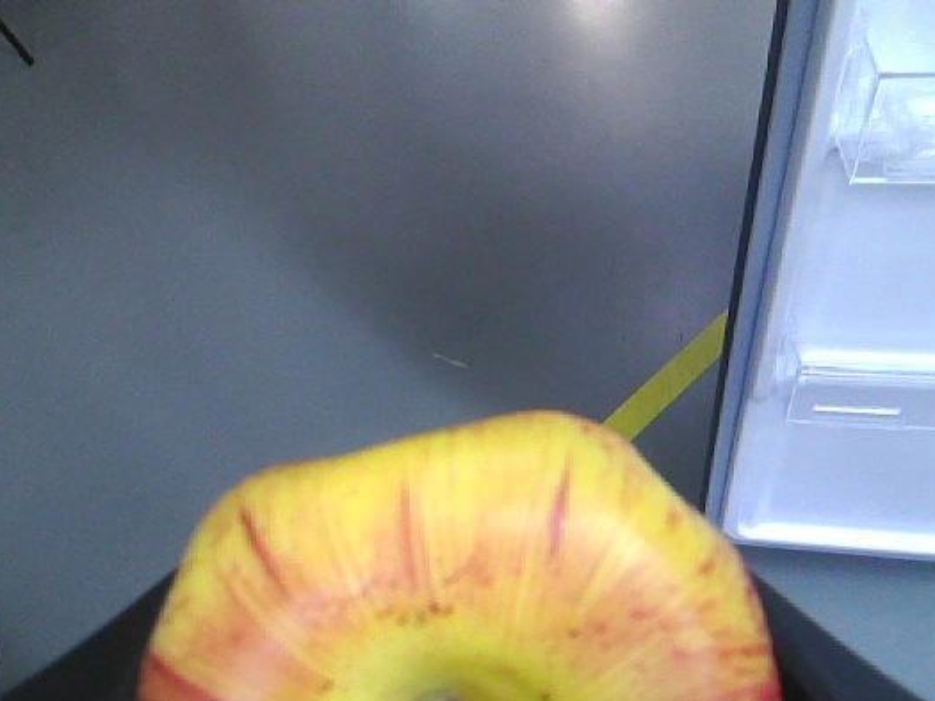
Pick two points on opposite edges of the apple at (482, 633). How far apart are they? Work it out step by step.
True size ~ 5.9 cm
Endpoints: (154, 633), (766, 633)
Apparent size = 766 - 154 = 612 px
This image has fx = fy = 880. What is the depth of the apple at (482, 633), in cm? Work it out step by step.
Depth = focal length * true size / apparent size = 880 * 5.9 / 612 = 8.5 cm
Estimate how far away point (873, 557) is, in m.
1.157
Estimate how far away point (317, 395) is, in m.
1.466
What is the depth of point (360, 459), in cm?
9.1
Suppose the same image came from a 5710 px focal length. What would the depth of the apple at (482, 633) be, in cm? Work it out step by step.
Depth = focal length * true size / apparent size = 5710 * 5.9 / 612 = 55.0 cm
